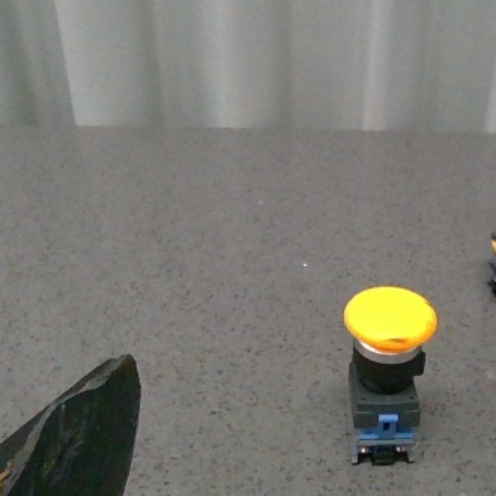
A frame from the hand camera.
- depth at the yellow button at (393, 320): 24 centimeters.
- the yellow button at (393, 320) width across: 4 centimeters.
